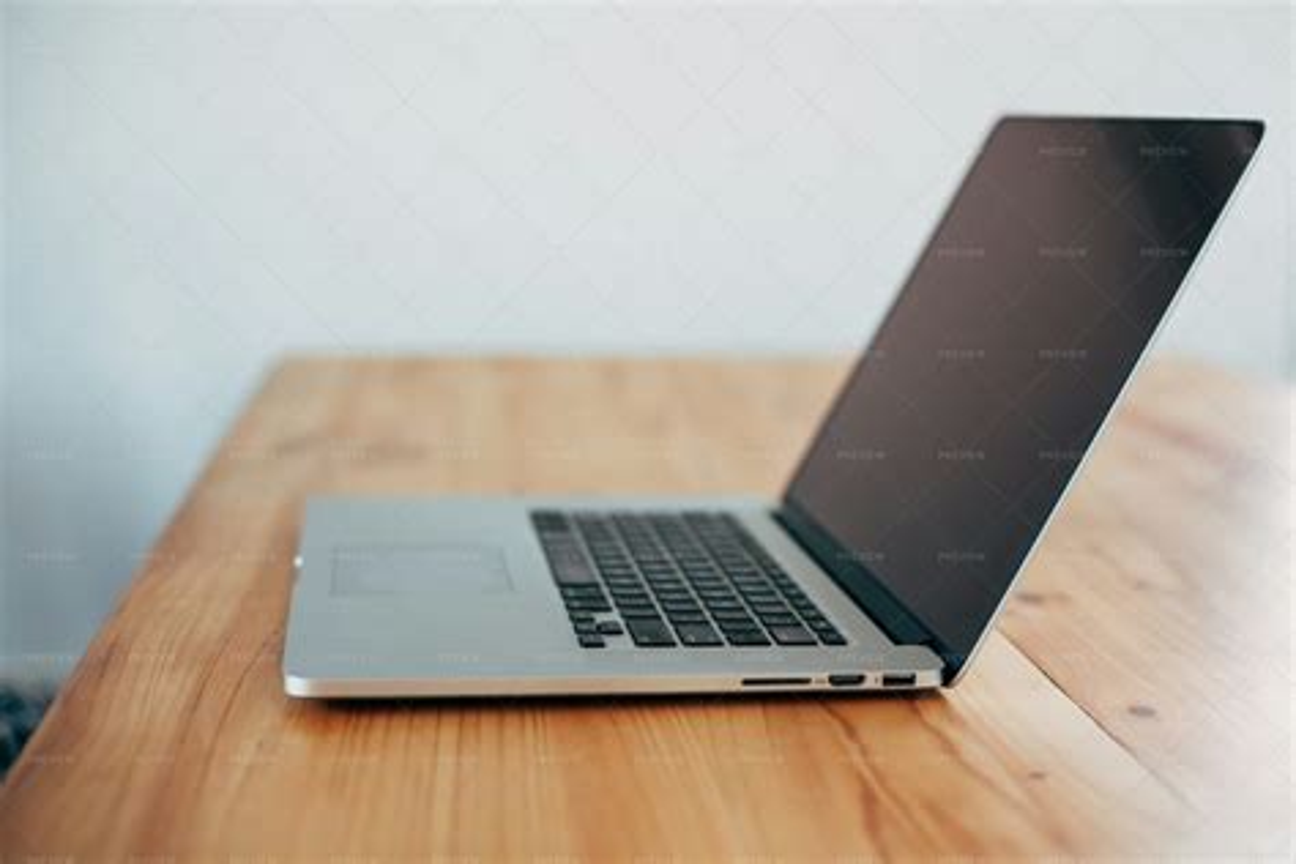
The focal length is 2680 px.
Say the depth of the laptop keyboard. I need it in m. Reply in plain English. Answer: Relative to the camera, the laptop keyboard sits at a depth of 1.097 m.
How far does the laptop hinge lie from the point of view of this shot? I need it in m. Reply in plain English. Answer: The distance between the lens and the laptop hinge is 1.116 m.
